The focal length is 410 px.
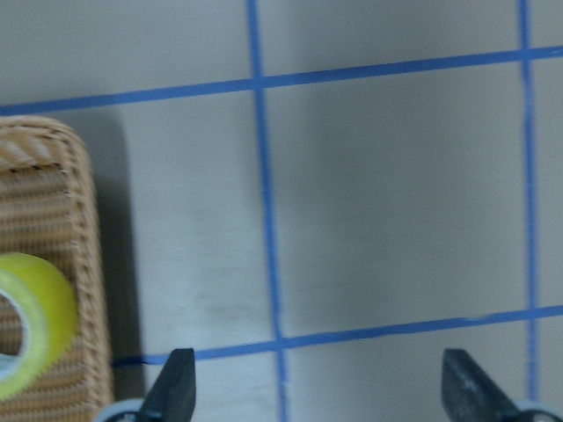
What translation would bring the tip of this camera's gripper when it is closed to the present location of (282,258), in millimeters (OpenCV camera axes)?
(-13, -13, 227)

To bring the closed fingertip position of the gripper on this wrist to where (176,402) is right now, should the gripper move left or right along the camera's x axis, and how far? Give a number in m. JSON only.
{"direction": "left", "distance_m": 0.045}

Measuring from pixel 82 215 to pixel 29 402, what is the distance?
191 millimetres

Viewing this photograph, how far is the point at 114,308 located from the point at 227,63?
25.1cm

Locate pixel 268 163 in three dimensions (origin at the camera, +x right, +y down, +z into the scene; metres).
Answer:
(-0.014, -0.046, 0.380)

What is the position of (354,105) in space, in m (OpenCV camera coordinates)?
(0.066, -0.100, 0.379)

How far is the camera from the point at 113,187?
0.377 m

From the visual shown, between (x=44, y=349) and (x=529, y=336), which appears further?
(x=529, y=336)

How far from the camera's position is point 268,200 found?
38.3 cm

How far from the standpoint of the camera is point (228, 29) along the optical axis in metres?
0.370

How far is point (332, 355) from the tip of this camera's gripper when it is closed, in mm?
252

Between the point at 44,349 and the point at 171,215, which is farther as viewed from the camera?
the point at 171,215

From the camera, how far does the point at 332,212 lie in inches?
15.20

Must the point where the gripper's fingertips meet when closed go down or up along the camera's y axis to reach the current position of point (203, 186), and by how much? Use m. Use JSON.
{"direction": "up", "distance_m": 0.082}

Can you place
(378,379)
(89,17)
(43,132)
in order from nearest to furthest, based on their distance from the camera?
(43,132) < (89,17) < (378,379)

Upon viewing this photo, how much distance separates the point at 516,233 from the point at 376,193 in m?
0.142

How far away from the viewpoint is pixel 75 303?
350 mm

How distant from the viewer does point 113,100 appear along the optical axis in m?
0.371

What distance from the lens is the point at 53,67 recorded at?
367 mm

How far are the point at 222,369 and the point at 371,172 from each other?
23.7 centimetres

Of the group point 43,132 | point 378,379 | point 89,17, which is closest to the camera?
point 43,132

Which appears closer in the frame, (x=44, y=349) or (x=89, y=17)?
(x=44, y=349)

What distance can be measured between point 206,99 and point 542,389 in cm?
43.4

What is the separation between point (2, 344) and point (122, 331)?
0.103 m

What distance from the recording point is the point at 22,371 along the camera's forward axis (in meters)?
0.312

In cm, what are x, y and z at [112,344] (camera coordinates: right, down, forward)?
(-16.3, 12.5, 38.8)

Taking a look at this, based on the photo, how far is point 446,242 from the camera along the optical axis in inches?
15.43
